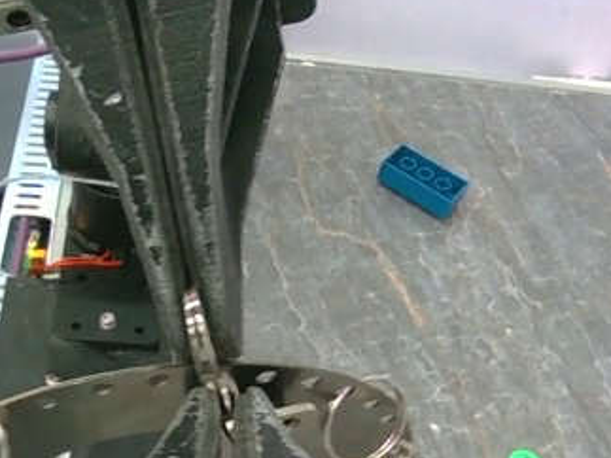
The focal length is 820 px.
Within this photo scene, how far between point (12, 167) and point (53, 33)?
495 mm

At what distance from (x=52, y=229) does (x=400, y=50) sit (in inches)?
17.27

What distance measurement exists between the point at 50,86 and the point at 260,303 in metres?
0.264

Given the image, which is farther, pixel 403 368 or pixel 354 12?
pixel 354 12

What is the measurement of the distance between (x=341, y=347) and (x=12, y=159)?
282mm

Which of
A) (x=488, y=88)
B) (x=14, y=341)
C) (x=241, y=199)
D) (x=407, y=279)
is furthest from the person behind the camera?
(x=488, y=88)

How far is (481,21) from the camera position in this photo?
84.4 cm

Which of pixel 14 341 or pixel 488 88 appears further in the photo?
pixel 488 88

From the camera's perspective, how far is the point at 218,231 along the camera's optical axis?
150mm

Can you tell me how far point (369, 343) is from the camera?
1.816 feet

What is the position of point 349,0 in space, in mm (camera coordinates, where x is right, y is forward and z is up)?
(39, 815, 216)

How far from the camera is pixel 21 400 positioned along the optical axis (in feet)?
0.518

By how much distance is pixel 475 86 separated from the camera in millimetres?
787

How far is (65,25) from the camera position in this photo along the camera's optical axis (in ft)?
0.444

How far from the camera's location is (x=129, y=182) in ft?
0.472

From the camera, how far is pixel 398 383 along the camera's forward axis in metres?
0.537

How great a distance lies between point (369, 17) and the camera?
83.0 cm

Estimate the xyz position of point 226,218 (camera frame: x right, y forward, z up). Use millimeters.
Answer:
(-16, 158, 2)

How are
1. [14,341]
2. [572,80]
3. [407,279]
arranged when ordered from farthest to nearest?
[572,80], [407,279], [14,341]

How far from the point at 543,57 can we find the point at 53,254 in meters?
0.566

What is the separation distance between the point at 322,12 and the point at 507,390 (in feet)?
1.420

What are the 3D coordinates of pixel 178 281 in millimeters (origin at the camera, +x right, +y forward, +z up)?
(-24, 152, -10)

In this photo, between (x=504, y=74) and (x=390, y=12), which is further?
(x=504, y=74)
